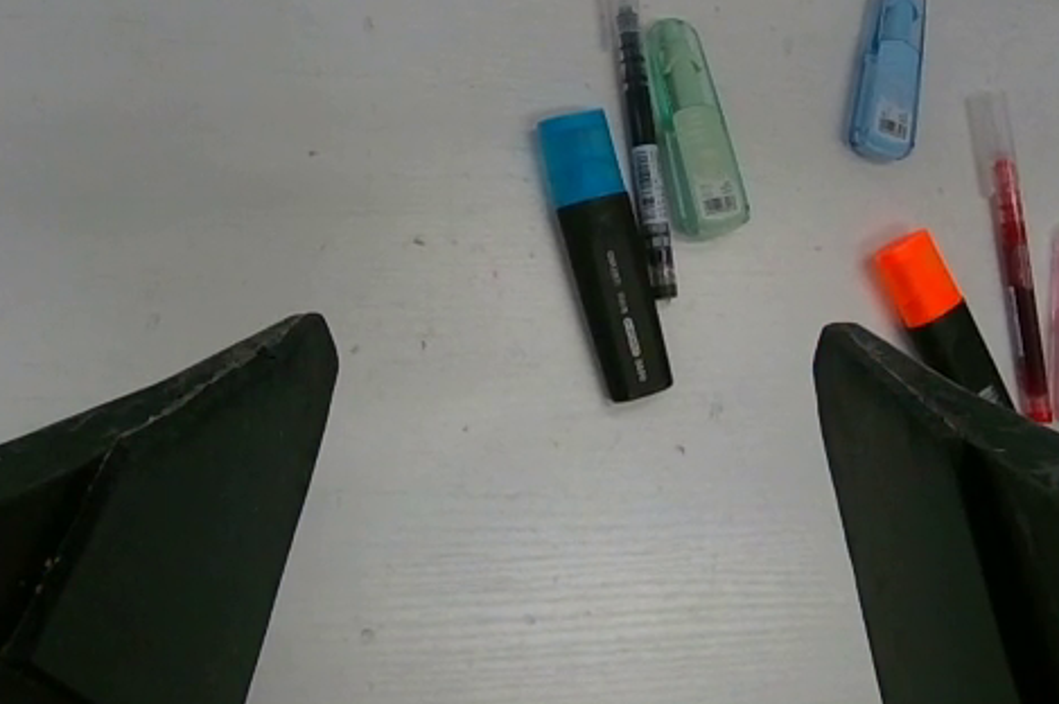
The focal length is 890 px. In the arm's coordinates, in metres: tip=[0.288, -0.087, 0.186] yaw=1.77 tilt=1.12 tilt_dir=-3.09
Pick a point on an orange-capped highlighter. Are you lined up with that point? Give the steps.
Orange-capped highlighter: at (922, 289)
Where the gripper would land if lowered straight down: (444, 384)
Error right in the picture: about 0.181 m
Error up in the picture: about 0.039 m
Picture right, in the arm's axes = (cos(yaw), sin(yaw)) = (cos(1.77), sin(1.77)) = (-0.198, 0.980)
Picture up, in the arm's axes = (-sin(yaw), cos(yaw)) = (-0.980, -0.198)
Move = error right * picture right + error up * picture up = 0.181 * (-0.198, 0.980) + 0.039 * (-0.980, -0.198) = (-0.074, 0.170) m
Goal = tip + move = (0.288, -0.087) + (-0.074, 0.170) = (0.214, 0.083) m
Distance to move = sqrt((-0.074)^2 + 0.170^2) = 0.185 m
Lined up (within 0.02 m)? 0.185 >= 0.02, so no
